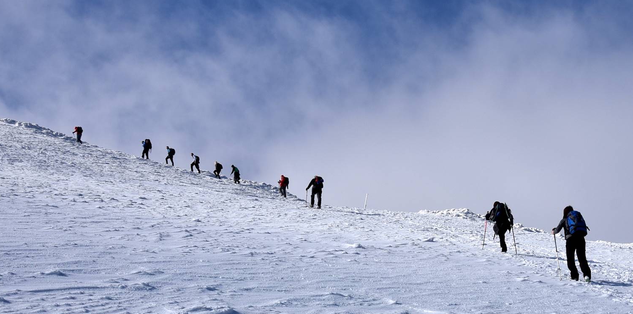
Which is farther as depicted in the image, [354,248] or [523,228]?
[523,228]

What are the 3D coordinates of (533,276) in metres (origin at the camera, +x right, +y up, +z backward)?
(5.04, -2.76, -11.04)

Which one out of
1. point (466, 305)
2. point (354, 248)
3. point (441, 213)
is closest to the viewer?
point (466, 305)

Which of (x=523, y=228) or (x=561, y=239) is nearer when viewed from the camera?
(x=561, y=239)

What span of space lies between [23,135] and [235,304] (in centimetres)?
4192

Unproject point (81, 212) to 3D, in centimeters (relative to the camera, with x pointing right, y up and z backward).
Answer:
(-722, -171, -1524)

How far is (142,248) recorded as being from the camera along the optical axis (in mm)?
10641

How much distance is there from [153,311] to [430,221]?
20761mm

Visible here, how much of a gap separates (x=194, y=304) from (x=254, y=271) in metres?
2.53

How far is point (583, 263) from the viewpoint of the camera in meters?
10.6

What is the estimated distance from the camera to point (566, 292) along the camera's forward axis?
947cm

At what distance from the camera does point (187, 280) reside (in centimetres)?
820

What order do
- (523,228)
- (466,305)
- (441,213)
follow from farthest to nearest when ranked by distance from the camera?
1. (441,213)
2. (523,228)
3. (466,305)

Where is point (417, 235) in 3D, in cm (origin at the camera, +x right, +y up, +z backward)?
(370, -289, -1763)

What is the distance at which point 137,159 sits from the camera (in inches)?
1585

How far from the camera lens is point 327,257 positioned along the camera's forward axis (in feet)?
37.2

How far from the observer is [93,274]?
8.05 meters

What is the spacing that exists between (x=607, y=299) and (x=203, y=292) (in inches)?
293

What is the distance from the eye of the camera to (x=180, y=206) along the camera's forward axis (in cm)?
2047

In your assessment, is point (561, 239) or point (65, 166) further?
point (65, 166)

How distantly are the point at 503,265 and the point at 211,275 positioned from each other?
7.66m

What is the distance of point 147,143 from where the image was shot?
41861 mm

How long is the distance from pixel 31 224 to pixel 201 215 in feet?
21.8
